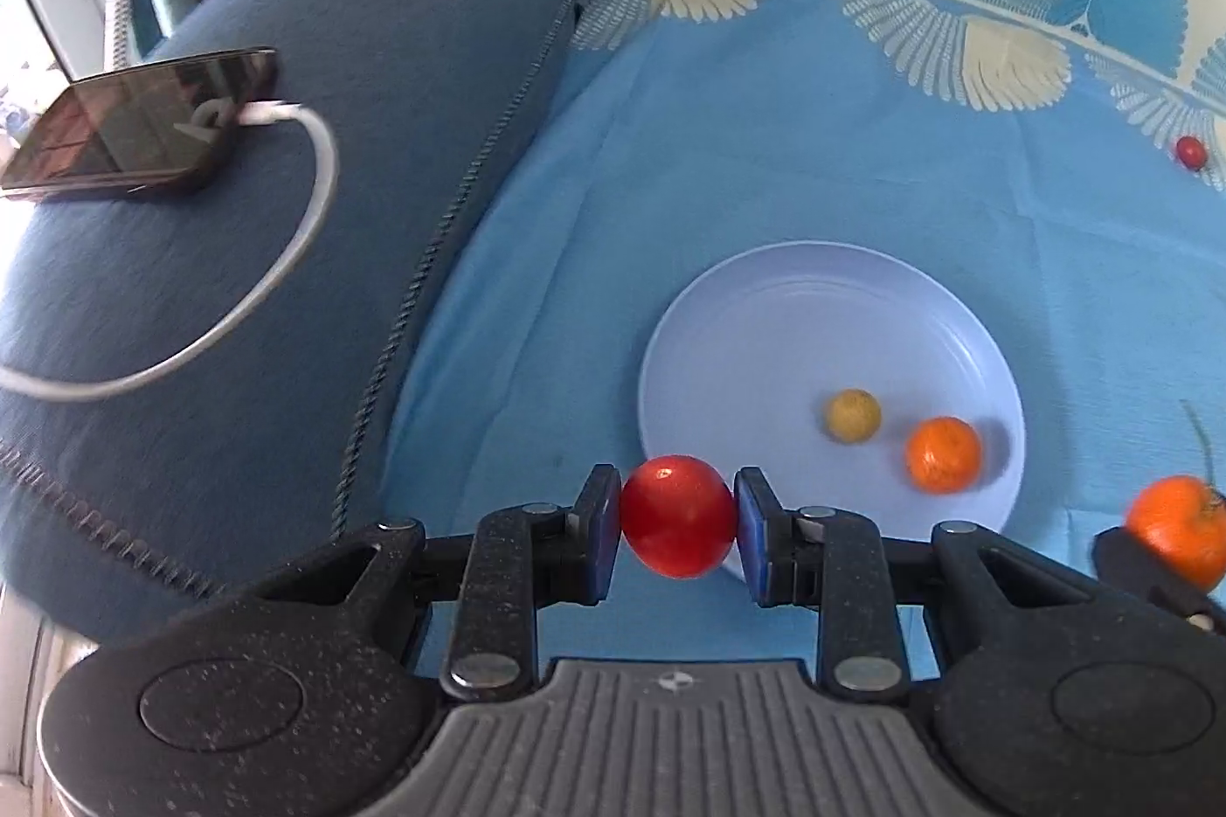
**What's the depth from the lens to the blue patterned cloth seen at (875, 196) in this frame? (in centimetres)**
41.5 cm

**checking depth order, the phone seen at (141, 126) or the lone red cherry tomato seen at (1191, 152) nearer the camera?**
the phone

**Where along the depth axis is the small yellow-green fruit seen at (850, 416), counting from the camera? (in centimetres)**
30.8 cm

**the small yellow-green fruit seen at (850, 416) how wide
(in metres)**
0.030 m

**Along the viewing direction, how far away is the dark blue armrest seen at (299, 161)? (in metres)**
0.218 m

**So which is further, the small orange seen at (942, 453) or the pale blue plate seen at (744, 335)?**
the pale blue plate

